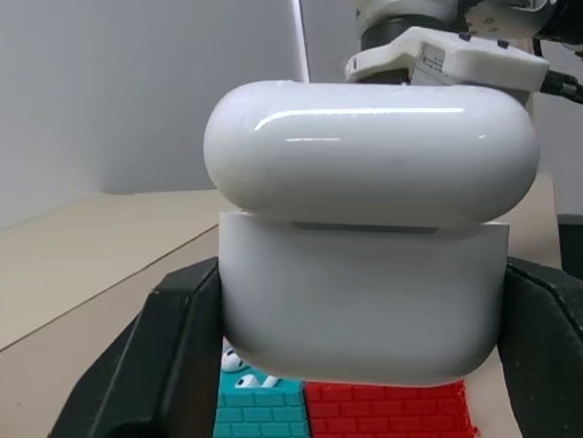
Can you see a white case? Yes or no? yes
